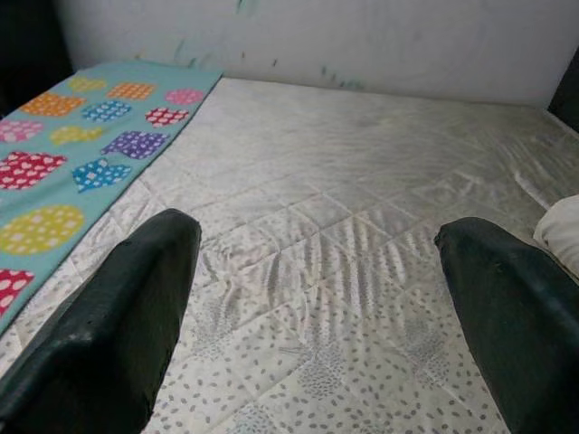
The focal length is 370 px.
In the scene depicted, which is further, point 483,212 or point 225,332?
point 483,212

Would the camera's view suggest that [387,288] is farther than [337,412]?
Yes

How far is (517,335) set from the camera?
0.07 m

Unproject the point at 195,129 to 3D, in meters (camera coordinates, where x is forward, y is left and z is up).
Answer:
(1.056, 0.269, 0.244)

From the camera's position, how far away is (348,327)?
1.834 ft

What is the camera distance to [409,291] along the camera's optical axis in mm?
626

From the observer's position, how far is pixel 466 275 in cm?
9.1

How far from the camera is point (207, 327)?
21.45 inches

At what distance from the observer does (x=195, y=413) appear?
44.8 cm

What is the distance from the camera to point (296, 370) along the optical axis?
19.70 inches

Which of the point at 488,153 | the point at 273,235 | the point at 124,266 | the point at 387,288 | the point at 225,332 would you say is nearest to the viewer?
the point at 124,266

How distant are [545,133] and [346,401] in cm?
118.3

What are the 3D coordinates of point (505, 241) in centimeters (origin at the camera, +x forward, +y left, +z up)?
(8.2, -4.8, -0.6)

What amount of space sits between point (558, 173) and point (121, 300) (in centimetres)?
122.9

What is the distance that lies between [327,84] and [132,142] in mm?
794

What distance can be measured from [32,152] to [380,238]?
838 millimetres

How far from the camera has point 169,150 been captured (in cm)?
95.1

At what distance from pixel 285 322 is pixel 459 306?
488 millimetres

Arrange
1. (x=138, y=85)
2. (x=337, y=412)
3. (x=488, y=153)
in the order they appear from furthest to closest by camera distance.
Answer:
1. (x=138, y=85)
2. (x=488, y=153)
3. (x=337, y=412)

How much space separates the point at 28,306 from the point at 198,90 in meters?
0.93

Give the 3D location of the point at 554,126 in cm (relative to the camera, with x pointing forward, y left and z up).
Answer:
(126.3, -90.5, 30.5)

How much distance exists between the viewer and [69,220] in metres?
0.71

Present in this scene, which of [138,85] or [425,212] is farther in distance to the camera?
[138,85]
